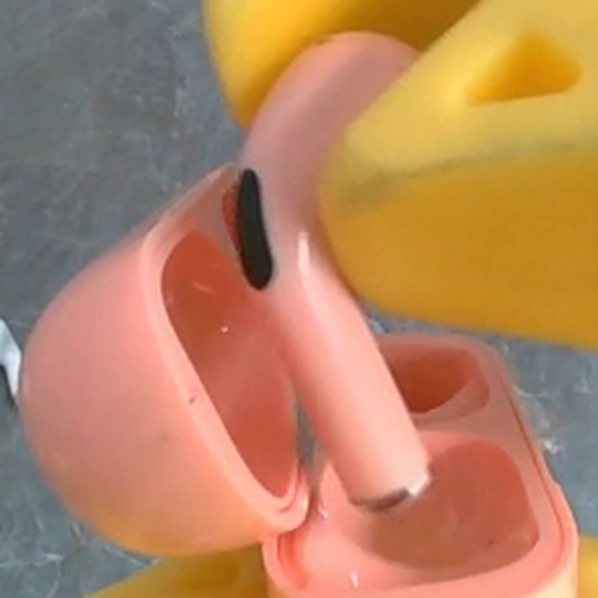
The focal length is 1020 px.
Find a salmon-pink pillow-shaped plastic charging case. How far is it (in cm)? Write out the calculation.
Pixel: (154, 389)
Opposite edges: (118, 248), (194, 551)
Size in the image = √((194 − 118)² + (551 − 248)²) = 312 px
Actual size ≈ 1.9 cm
Depth = focal length × actual size / size in the image = 1020 × 1.9 / 312 = 6.2 cm
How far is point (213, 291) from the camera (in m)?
0.078
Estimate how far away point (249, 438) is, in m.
0.069
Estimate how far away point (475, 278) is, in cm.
6.5
